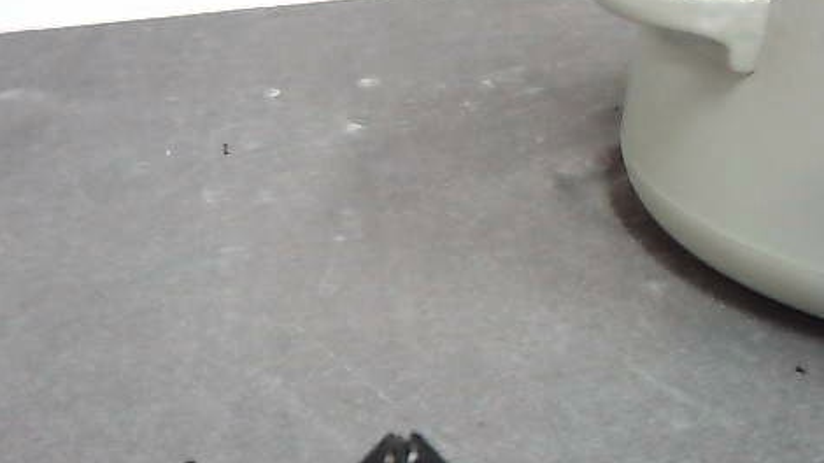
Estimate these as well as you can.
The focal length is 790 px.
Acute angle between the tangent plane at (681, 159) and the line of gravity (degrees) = 1
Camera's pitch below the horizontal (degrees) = 32
